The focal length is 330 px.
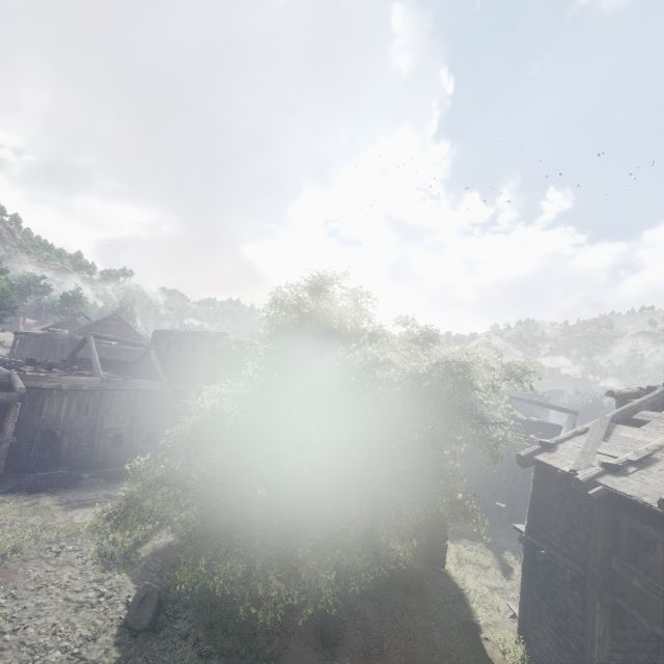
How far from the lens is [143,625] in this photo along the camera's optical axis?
9609 millimetres

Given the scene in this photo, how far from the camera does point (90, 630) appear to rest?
936 centimetres

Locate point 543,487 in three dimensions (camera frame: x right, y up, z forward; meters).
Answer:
(7.47, -5.49, 11.74)

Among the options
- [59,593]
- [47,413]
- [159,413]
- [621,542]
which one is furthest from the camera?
[159,413]

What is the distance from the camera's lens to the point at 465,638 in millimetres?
11102

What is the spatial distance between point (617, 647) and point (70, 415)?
27895 mm

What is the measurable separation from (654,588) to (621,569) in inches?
31.4

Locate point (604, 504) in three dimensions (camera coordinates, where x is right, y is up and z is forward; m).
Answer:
(7.65, -4.85, 9.32)

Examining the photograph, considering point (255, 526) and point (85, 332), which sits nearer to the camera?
point (255, 526)

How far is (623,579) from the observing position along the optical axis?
8750 millimetres

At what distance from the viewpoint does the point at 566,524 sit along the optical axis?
415 inches

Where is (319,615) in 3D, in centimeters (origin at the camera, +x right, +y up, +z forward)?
(-45, -986, 1154)

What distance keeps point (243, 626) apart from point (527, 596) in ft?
31.6

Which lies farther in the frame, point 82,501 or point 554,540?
point 82,501

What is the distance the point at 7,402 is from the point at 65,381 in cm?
391

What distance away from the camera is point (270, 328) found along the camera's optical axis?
315 inches

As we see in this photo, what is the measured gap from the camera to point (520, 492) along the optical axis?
23453mm

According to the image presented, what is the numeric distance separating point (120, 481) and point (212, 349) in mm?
14162

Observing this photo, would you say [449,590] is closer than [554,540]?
No

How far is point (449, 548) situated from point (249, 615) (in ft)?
40.1

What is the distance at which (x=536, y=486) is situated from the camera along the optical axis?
11.9 meters

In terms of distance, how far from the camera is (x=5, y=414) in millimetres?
19016

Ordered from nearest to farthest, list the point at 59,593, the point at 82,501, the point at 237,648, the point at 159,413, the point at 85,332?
the point at 237,648
the point at 59,593
the point at 82,501
the point at 159,413
the point at 85,332
